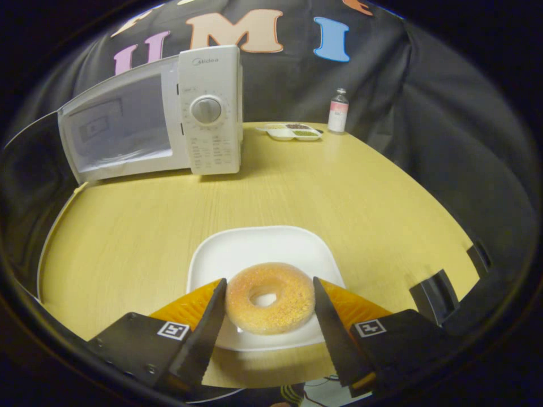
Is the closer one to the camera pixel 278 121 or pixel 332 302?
pixel 332 302

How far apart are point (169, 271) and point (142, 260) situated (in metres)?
0.043

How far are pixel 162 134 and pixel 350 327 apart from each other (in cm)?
39.2

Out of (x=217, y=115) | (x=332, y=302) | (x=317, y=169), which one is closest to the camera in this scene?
(x=332, y=302)

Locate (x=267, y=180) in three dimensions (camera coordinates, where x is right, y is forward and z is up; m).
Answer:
(-0.007, 0.298, 0.044)

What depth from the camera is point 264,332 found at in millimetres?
90

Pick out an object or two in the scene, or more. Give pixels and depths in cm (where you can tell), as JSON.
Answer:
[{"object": "small bottle", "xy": [337, 108], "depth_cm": 48.0}, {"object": "white microwave", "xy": [208, 113], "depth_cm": 20.6}, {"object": "compartment dish", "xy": [293, 131], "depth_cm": 47.3}, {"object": "golden donut", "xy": [270, 297]}, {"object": "white square plate", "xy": [262, 245], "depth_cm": 19.2}, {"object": "yellow table", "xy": [302, 192], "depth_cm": 27.5}]

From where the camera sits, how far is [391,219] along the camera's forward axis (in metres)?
0.232

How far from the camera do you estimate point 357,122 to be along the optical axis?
664mm

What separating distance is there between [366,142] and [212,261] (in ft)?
2.857

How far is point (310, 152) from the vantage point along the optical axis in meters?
0.398

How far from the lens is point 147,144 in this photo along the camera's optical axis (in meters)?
0.277

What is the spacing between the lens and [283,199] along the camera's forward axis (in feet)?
0.850

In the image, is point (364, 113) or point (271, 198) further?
point (364, 113)

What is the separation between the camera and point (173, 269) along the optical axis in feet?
0.526

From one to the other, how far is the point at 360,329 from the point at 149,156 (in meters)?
0.390

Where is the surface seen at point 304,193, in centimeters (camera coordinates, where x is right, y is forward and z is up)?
(5.1, 27.2, 1.7)

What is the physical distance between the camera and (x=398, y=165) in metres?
0.726
